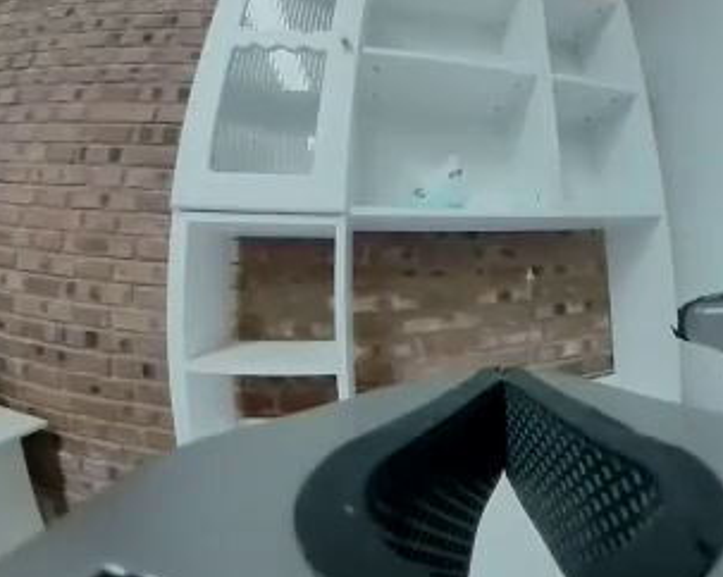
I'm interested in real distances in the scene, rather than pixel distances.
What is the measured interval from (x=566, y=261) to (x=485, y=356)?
365 mm

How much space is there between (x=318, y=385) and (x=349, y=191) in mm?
508

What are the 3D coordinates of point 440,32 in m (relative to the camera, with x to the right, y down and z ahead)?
(0.171, -0.702, 0.824)

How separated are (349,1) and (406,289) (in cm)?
67.5

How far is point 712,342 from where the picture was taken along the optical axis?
135 millimetres

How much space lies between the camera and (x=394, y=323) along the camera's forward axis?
0.938 metres

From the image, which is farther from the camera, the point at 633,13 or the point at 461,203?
the point at 633,13

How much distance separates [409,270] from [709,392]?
1.014m

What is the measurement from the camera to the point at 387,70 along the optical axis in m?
0.668

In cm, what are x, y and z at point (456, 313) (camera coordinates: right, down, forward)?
(24.1, 7.1, 93.8)

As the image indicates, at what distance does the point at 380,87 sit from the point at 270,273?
51.4 centimetres

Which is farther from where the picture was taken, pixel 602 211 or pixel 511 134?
pixel 511 134

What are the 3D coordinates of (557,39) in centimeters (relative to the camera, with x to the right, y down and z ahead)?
(54.2, -74.5, 79.1)

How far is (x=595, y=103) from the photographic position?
0.674m

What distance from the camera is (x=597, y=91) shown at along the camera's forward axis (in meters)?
0.619

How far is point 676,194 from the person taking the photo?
2.714ft

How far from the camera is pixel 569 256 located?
3.052ft

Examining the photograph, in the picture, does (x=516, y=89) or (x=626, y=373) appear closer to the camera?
(x=516, y=89)

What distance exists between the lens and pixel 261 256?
93.6cm

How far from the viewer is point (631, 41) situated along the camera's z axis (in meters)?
0.587

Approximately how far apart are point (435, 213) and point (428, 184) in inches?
2.52
